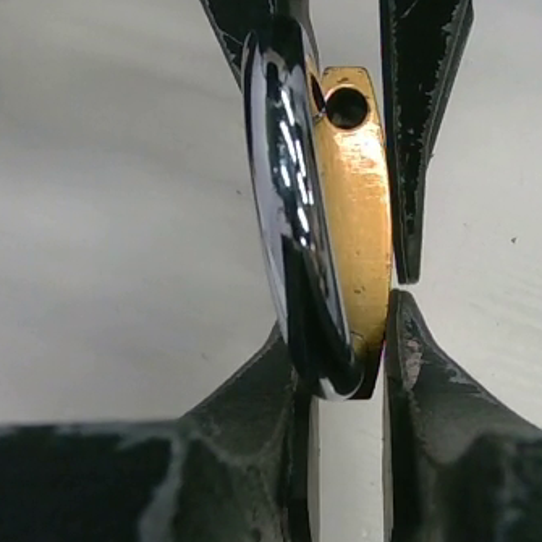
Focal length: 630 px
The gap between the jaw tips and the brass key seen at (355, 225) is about 0.033 meters.
